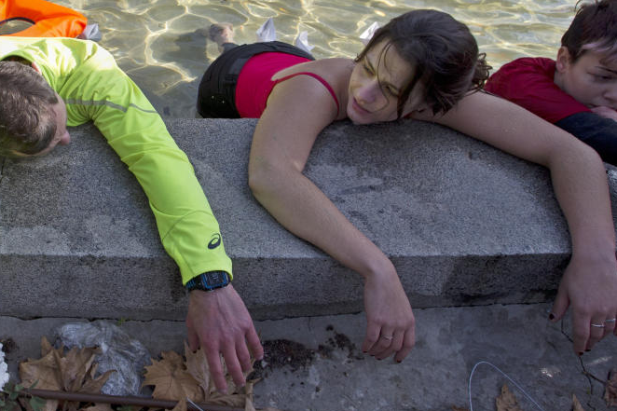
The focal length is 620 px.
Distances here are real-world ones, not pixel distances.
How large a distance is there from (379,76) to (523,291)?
110 centimetres

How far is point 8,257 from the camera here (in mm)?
2222

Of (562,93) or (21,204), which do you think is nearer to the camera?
(21,204)

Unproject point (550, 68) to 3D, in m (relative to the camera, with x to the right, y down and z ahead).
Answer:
(1.27, -0.72, 3.27)

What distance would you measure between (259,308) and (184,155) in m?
0.70

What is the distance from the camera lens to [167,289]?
2.36m

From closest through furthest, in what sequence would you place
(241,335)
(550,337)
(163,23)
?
1. (241,335)
2. (550,337)
3. (163,23)

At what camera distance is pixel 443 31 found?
2328 millimetres

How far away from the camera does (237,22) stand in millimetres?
5443

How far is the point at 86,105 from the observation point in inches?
104

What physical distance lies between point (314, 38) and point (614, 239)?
355cm

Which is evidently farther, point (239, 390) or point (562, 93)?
point (562, 93)

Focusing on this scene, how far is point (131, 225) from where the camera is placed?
233 centimetres

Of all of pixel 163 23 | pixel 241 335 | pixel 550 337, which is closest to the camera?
pixel 241 335

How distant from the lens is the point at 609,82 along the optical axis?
2998 millimetres

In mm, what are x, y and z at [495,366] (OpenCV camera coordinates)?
(771, 665, 2553)

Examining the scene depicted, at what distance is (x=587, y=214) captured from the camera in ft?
7.99

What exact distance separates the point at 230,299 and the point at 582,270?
132 cm

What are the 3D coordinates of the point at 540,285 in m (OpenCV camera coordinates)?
(0.97, 0.33, 2.59)

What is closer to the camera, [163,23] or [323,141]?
[323,141]

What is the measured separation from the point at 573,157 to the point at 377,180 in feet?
2.64

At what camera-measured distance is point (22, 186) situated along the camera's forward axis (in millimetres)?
2433

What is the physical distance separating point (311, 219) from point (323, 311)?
55 cm
